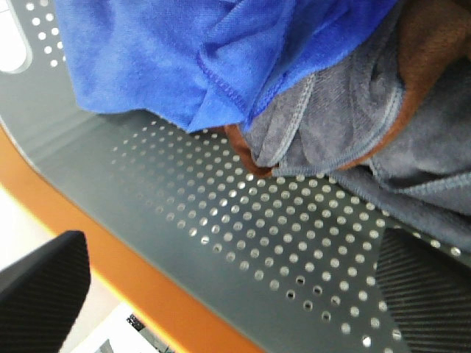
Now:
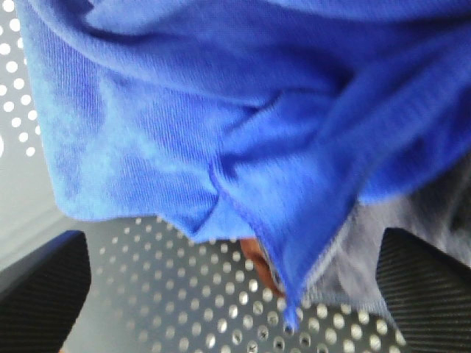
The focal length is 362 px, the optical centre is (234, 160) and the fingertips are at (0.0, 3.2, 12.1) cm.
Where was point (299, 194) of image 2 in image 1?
[263, 61]
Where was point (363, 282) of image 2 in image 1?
[320, 149]
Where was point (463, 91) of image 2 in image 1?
out of view
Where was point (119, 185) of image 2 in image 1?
[127, 80]
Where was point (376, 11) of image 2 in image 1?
out of view
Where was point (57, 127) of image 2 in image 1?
[76, 36]
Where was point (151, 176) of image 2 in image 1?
[153, 71]
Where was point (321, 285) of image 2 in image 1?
[291, 162]
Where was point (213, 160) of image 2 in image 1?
[200, 48]
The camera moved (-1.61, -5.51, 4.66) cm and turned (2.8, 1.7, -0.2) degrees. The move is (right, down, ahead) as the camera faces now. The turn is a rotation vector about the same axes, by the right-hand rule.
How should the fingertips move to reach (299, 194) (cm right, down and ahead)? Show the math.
Same point in image 1: (263, 61)
Lens distortion: small
Corrected for the turn = (263, 61) rotated by (-2.8, -1.7, 0.2) degrees = (252, 80)
Disparity in y = 80 − 194 = -114 px
Pixels from centre = 80 − 160 = -80 px
Depth = (focal length × move down − pixels from centre × move ahead) / disparity = (362 × (-5.51) − (-80) × 4.66) / (-114) = (-1994.62 − (-372.8)) / (-114) = -1621.82 / (-114) = 14.2 cm
Right of the camera = (x − centre x) × depth / focal length = (299 − 234) × 14.2 / 362 = 2.5 cm
Down from the camera = (y − centre y) × depth / focal length = (194 − 160) × 14.2 / 362 = 1.3 cm
From the fingertips = (right, down, depth) − fingertips = (2.5, 1.3, 14.2) − (0.0, 3.2, 12.1) = (2.5, -1.9, 2.1) cm
Would closing now pinch that exact spot? no
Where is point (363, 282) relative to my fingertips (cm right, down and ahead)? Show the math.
Same point in image 1: (320, 149)
Lens distortion: small
Corrected for the turn = (320, 149) rotated by (-2.8, -1.7, 0.2) degrees = (309, 167)
Disparity in y = 167 − 282 = -115 px
Pixels from centre = 167 − 160 = 7 px
Depth = (focal length × move down − pixels from centre × move ahead) / disparity = (362 × (-5.51) − 7 × 4.66) / (-115) = (-1994.62 − 32.62) / (-115) = -2027.24 / (-115) = 17.6 cm
Right of the camera = (x − centre x) × depth / focal length = (363 − 234) × 17.6 / 362 = 6.3 cm
Down from the camera = (y − centre y) × depth / focal length = (282 − 160) × 17.6 / 362 = 5.9 cm
From the fingertips = (right, down, depth) − fingertips = (6.3, 5.9, 17.6) − (0.0, 3.2, 12.1) = (6.3, 2.7, 5.5) cm
Would closing now pinch that exact spot? no
